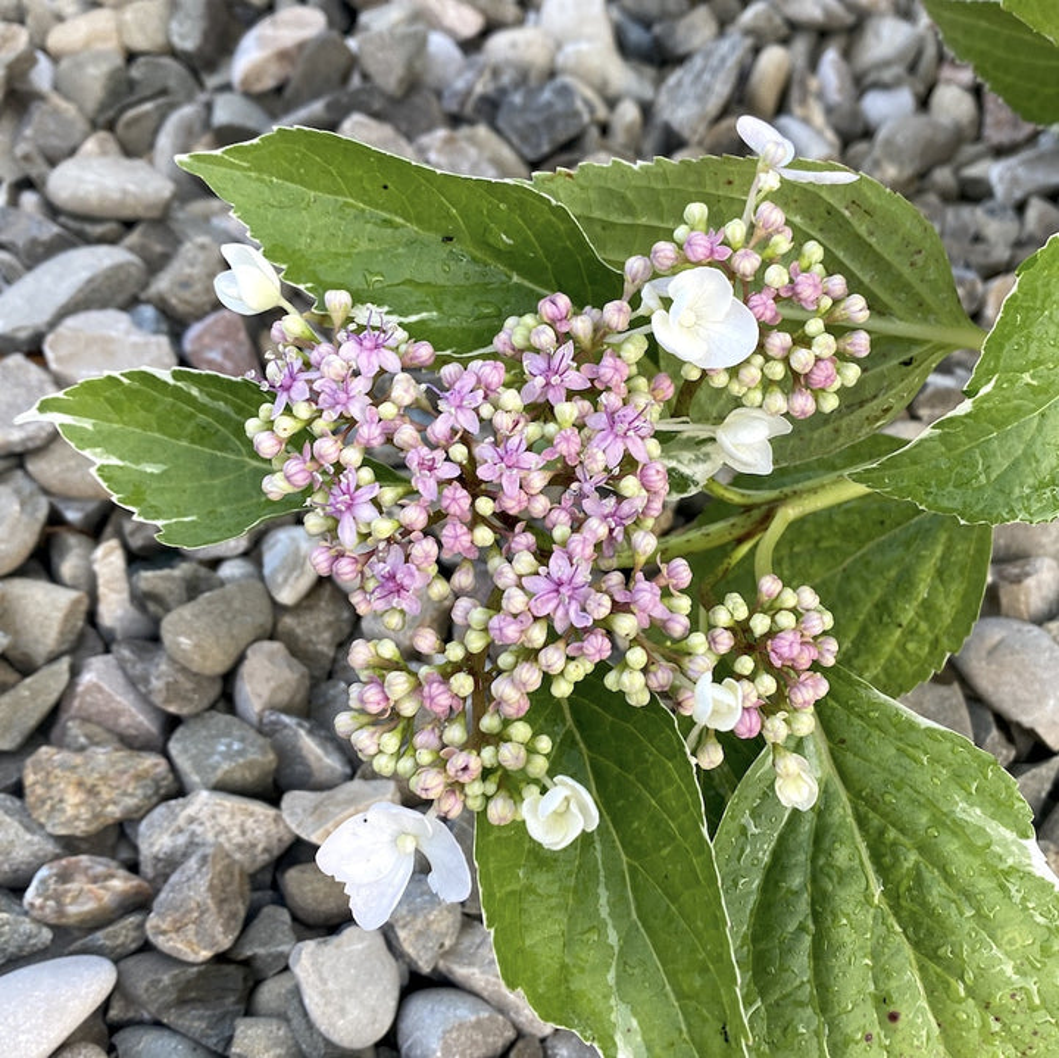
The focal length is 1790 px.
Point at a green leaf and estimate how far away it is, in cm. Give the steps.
Location: (847, 242)
Endpoints: (539, 175), (975, 343)
Apparent span = sqrt((975 - 539)^2 + (343 - 175)^2) = 467 px
True span: about 8.4 cm
Distance = focal length * true span / apparent span = 1790 * 8.4 / 467 = 32.2 cm
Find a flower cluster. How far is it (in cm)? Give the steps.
Location: (552, 521)
Endpoints: (328, 868), (787, 144)
Apparent span = sqrt((787 - 328)^2 + (868 - 144)^2) = 857 px
True span: about 12.9 cm
Distance = focal length * true span / apparent span = 1790 * 12.9 / 857 = 26.9 cm
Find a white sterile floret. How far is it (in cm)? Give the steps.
Location: (391, 860)
Endpoints: (316, 861), (464, 858)
Apparent span = sqrt((464 - 316)^2 + (861 - 858)^2) = 148 px
True span: about 2.2 cm
Distance = focal length * true span / apparent span = 1790 * 2.2 / 148 = 26.6 cm
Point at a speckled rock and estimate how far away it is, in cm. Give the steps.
Location: (208, 830)
Endpoints: (138, 839), (287, 826)
Apparent span = sqrt((287 - 138)^2 + (839 - 826)^2) = 150 px
True span: about 2.7 cm
Distance = focal length * true span / apparent span = 1790 * 2.7 / 150 = 32.2 cm
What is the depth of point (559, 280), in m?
0.299
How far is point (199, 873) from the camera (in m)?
0.315
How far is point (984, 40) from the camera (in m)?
0.382
